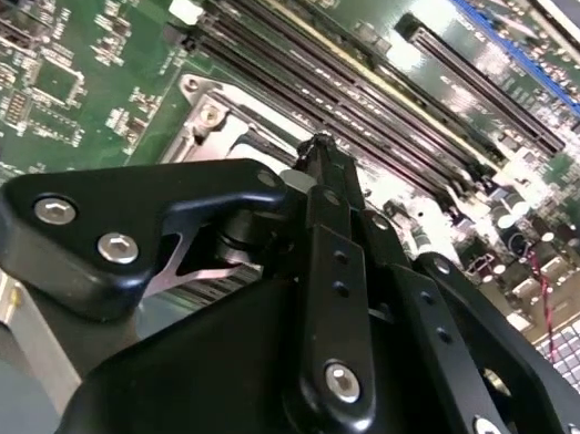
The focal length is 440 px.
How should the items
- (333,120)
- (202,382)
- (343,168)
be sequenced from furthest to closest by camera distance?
(333,120), (343,168), (202,382)

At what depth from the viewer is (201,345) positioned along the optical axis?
0.07 m

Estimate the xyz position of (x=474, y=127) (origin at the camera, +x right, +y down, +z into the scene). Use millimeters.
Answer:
(83, -40, 194)

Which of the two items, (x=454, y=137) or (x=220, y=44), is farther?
(x=454, y=137)

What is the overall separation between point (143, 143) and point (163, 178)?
4.18 inches

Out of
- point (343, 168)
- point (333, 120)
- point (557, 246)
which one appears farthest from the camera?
point (557, 246)

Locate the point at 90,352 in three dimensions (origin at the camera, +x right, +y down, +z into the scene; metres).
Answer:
(-0.031, 0.021, 0.070)

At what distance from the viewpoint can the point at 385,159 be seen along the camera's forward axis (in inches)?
7.88

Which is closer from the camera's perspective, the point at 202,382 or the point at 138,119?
the point at 202,382

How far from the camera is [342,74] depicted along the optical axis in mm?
174

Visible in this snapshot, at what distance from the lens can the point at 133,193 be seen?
0.289 feet

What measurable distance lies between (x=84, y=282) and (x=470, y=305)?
0.285 feet

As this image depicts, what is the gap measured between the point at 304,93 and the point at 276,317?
0.392 ft

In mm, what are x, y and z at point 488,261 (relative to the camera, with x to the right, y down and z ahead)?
(105, 24, 233)

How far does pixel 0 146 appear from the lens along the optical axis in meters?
0.19

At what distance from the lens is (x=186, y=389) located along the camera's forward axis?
0.06 metres

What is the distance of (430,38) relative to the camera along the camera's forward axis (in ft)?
0.53

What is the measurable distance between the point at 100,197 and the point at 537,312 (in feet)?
0.77

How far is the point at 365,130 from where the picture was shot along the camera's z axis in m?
0.19

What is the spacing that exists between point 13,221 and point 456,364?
0.08 meters

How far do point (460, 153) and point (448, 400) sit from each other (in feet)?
0.49

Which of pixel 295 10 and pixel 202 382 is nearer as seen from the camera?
pixel 202 382

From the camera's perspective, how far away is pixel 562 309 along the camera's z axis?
0.738 feet
